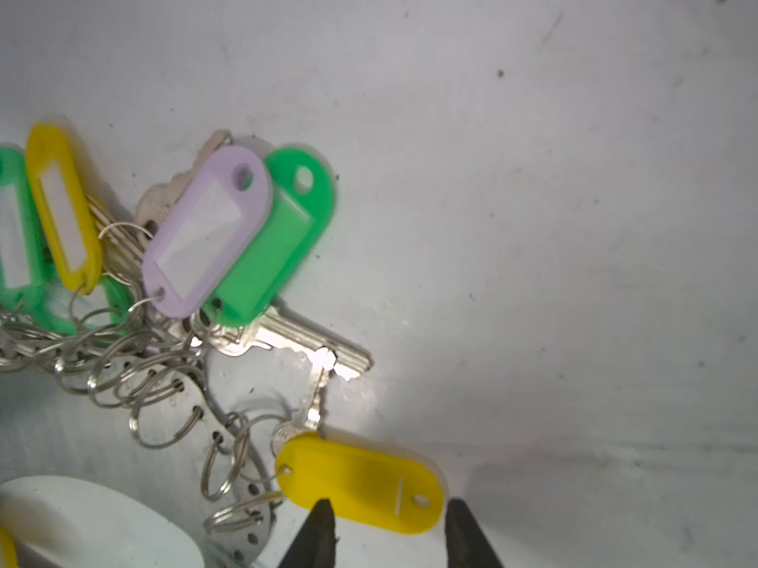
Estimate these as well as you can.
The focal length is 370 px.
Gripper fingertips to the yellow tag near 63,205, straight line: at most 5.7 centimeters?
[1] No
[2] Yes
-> 1
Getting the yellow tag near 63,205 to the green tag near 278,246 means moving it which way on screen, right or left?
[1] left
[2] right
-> 2
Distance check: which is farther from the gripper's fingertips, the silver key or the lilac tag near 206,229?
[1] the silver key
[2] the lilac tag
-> 2
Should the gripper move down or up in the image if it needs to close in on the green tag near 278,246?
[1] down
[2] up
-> 2
